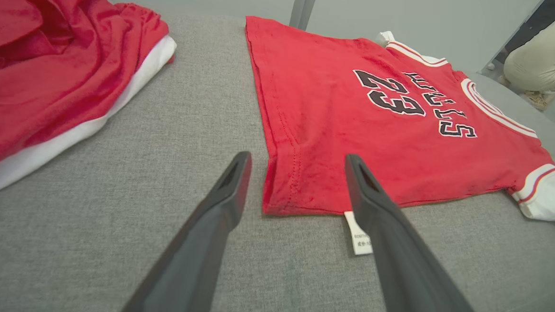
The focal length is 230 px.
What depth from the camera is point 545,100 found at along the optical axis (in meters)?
1.487

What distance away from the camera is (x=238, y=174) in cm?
9.1

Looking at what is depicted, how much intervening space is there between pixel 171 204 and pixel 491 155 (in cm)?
34.4

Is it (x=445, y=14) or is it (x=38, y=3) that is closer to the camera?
(x=38, y=3)

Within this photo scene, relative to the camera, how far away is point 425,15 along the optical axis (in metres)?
0.739

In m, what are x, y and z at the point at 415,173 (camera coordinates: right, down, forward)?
(0.130, 0.016, 0.212)

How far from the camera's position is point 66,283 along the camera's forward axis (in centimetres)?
11.7

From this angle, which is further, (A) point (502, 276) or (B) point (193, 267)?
(A) point (502, 276)

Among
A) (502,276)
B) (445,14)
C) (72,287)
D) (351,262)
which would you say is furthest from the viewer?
(445,14)

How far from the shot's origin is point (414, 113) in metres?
0.272

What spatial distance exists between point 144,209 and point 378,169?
0.183 m

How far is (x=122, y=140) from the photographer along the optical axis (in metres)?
0.167

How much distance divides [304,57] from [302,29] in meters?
0.466

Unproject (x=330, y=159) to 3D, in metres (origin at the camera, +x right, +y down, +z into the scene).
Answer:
(0.044, 0.003, 0.193)

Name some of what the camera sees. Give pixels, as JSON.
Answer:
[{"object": "white care label", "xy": [359, 235]}, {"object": "crouching person", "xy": [550, 55]}]

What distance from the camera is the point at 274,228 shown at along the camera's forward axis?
15.7cm

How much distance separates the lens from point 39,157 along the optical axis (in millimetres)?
139

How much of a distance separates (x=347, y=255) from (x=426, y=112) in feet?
0.743
